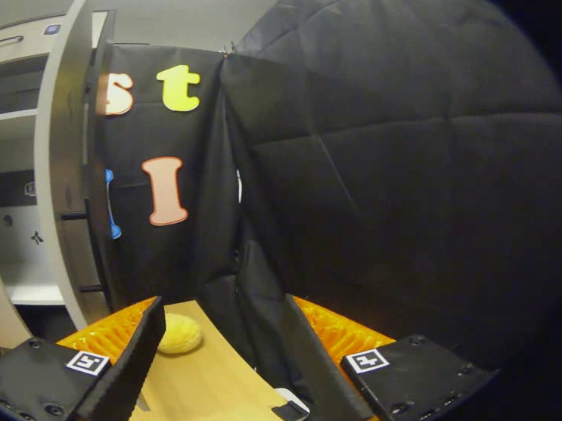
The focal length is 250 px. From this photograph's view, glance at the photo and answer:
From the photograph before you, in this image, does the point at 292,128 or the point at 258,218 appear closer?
the point at 292,128

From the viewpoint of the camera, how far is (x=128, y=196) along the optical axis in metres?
0.699

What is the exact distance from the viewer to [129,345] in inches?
2.87

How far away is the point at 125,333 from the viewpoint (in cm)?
8.3

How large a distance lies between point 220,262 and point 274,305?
0.947 ft

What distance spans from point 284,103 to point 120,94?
62.0 cm

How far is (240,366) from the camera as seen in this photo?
0.498 metres

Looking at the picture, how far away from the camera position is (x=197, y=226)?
89.5 centimetres

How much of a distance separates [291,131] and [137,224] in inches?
24.00

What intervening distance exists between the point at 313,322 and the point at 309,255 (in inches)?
21.77

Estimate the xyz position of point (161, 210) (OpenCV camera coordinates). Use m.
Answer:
(-0.418, 0.003, 0.776)

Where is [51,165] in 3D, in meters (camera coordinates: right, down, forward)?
(-0.235, -0.052, 0.161)

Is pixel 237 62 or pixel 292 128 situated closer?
pixel 292 128

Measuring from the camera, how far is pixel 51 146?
0.518 feet

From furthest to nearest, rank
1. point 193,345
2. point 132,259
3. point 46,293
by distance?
1. point 132,259
2. point 193,345
3. point 46,293

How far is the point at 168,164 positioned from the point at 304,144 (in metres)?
0.510

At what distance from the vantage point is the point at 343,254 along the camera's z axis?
0.553 metres

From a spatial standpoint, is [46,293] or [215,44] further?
[215,44]

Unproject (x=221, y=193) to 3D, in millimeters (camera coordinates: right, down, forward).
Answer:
(-231, -73, 916)

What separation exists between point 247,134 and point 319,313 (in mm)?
747

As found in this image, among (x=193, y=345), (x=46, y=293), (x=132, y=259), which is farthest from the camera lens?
(x=132, y=259)

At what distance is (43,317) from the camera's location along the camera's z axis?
1.049 feet

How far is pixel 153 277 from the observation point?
768 millimetres
